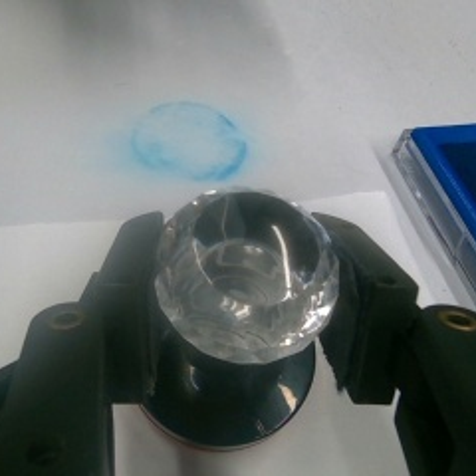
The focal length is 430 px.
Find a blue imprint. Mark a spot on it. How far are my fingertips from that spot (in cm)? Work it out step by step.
Where the fingertips would meet: pixel (235, 270), depth ≈ 11.2 cm
Blue imprint: pixel (189, 143), depth ≈ 18.0 cm
Ahead = object depth - fingertip depth = 18.0 - 11.2 = 6.8 cm
Right of the fingertips ≈ -1.4 cm
Down from the fingertips ≈ -4.8 cm
Straight-line distance = √(ahead² + right² + down²) = √(6.8² + (-1.4)² + (-4.8)²) = 8.4 cm
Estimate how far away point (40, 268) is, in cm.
14.4
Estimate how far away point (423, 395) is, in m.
0.067
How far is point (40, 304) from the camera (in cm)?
13.7
